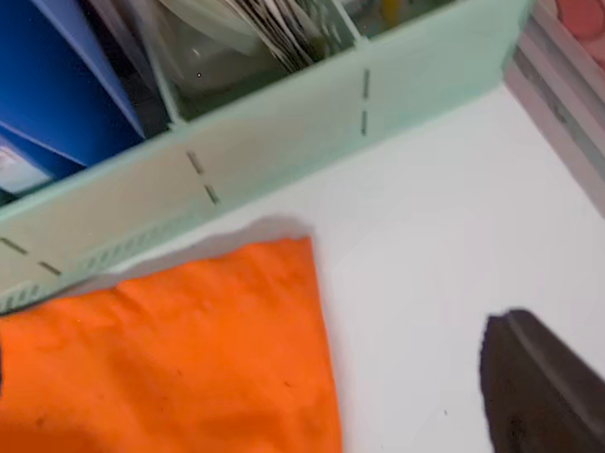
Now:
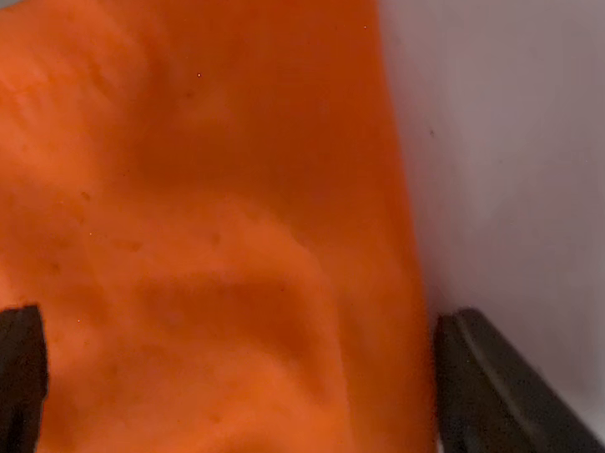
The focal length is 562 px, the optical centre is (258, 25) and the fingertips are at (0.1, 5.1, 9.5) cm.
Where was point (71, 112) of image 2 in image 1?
[184, 327]
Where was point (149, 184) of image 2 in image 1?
[217, 367]
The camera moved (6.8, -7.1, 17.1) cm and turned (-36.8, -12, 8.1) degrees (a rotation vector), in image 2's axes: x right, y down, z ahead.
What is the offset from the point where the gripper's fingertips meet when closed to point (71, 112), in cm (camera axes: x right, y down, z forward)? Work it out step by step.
In image 1: (184, 327)
Lens distortion: small
Corrected for the turn = (184, 327) rotated by (36.8, 12, -8.1) degrees = (321, -61)
Parallax in x = 321 - 71 = 250 px
Pixels from centre = 321 - 258 = 63 px
Depth = (focal length × move right - pixels from centre × move ahead) / parallax = (562 × 6.8 - 63 × 17.1) / 250 = (3821.6 - 1077.3) / 250 = 2744.3 / 250 = 11.0 cm
Right of the camera = (x - centre x) × depth / focal length = (71 - 258) × 11.0 / 562 = -3.7 cm
Down from the camera = (y - centre y) × depth / focal length = (112 - 25) × 11.0 / 562 = 1.7 cm
Offset = (right, down, depth) - fingertips = (-3.7, 1.7, 11.0) - (0.1, 5.1, 9.5) = (-3.8, -3.4, 1.5) cm
Is that point where the fingertips would close? no
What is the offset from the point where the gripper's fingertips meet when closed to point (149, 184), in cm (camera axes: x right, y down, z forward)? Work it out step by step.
In image 1: (217, 367)
Lens distortion: small, but non-square pixels can throw off triangulation
Estimated depth ≈ 11.0 cm
Right of the camera ≈ -2.1 cm
Down from the camera ≈ 2.9 cm
Offset = (right, down, depth) - fingertips = (-2.1, 2.9, 11.0) - (0.1, 5.1, 9.5) = (-2.2, -2.2, 1.5) cm
Is that point where the fingertips would close? no
